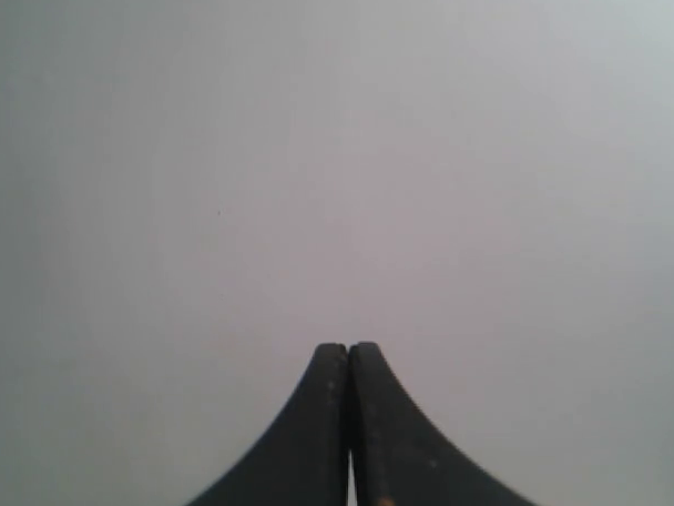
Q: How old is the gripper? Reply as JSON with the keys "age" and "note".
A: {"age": null, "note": "The photo can't show how old the gripper is."}
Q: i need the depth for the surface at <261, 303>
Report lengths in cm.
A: approximately 70.9 centimeters
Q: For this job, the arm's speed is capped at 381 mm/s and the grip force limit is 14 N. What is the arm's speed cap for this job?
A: The arm's speed is capped at 381 mm/s.
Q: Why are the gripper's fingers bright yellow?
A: They aren't yellow; they look dark, nearly black.
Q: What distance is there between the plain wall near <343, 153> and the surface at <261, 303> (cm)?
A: approximately 21.9 centimeters
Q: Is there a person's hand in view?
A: No, there is no hand in view.
